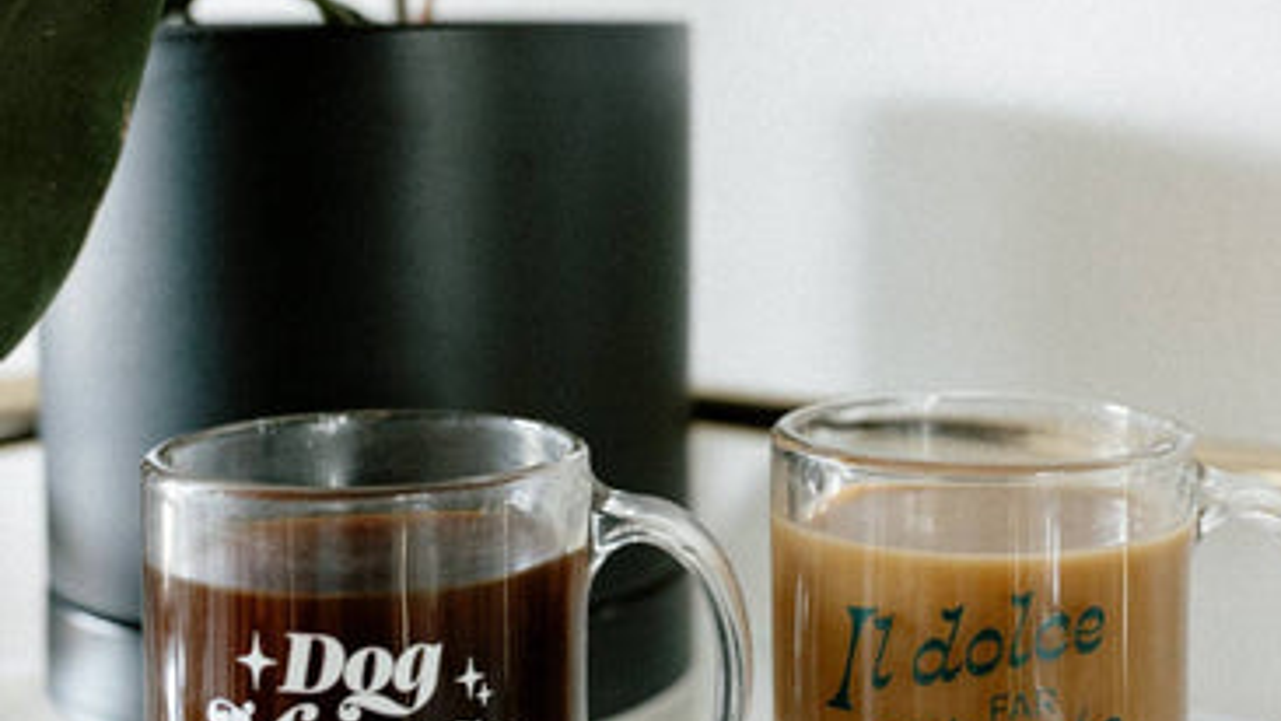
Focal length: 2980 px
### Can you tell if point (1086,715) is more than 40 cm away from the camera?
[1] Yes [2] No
1

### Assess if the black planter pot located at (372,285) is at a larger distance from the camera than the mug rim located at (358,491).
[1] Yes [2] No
1

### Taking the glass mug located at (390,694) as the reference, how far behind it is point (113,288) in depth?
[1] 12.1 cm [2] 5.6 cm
1

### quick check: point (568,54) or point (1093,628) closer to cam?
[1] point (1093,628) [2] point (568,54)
1

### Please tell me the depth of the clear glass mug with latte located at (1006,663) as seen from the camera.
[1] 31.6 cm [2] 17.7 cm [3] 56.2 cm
3

